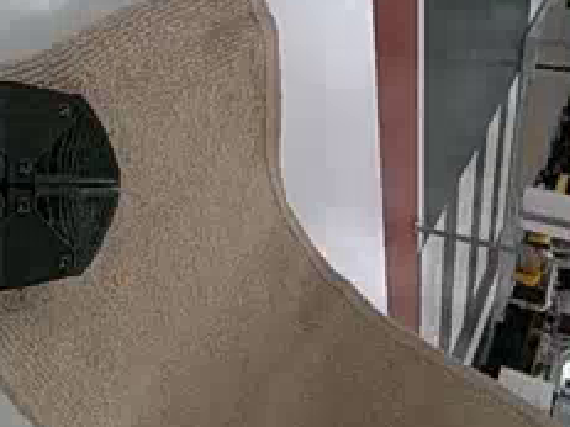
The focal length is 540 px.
viewer distance to pixel <437, 60>: 336 cm
distant one of pixel <497, 198>, pixel <509, 230>: pixel <509, 230>
depth of pixel <361, 201>: 46 cm
viewer distance to pixel <566, 292>: 1020 cm
pixel <428, 218> z distance from camera: 386 cm
